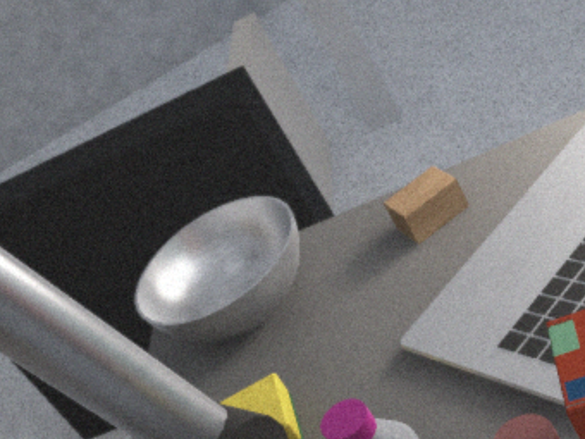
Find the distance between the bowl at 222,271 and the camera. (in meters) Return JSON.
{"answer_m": 1.006}
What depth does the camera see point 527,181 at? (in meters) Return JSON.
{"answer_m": 0.899}
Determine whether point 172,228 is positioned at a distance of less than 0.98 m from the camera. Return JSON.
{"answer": false}
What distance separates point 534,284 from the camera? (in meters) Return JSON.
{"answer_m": 0.774}
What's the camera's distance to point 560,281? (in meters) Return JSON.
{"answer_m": 0.762}
